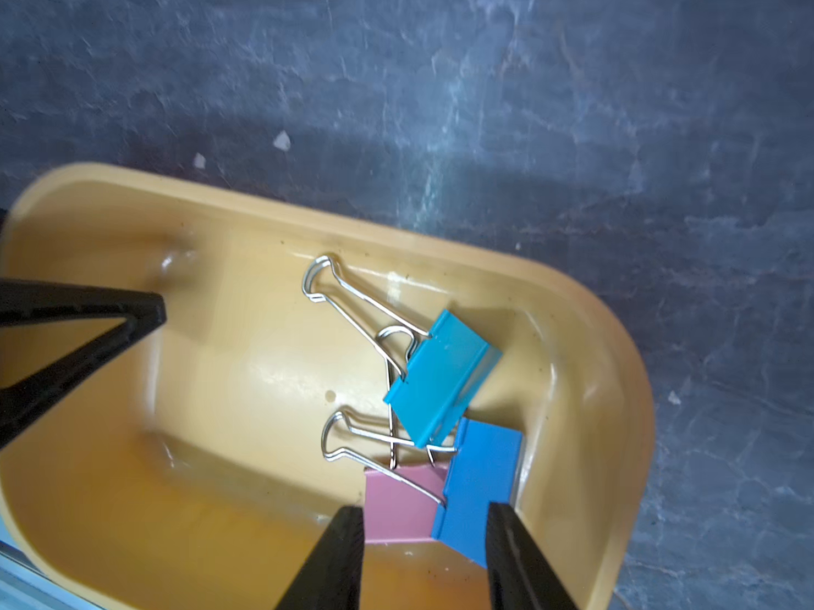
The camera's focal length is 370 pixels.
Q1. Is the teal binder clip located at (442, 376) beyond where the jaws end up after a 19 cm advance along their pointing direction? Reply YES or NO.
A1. NO

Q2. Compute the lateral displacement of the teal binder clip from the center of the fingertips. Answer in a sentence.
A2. That's 0.9 cm to the right.

